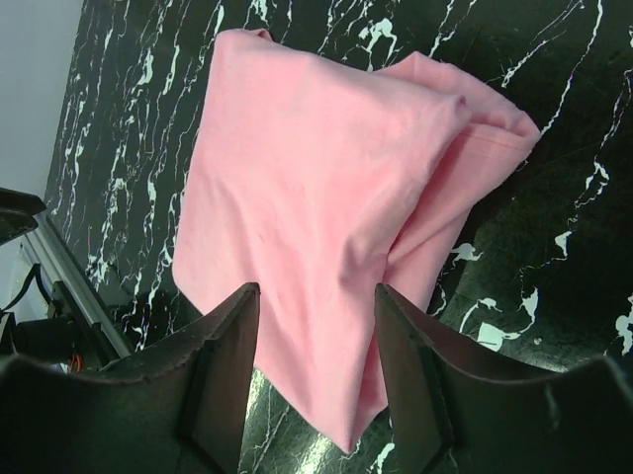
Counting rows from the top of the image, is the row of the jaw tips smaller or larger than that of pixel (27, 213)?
The row number is larger for the jaw tips.
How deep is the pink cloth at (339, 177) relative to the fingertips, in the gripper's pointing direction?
9.7 centimeters in the pointing direction.
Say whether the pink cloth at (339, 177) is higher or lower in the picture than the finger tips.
In the picture, the pink cloth at (339, 177) appears higher than the finger tips.
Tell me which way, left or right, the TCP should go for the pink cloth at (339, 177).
I'm going with right.
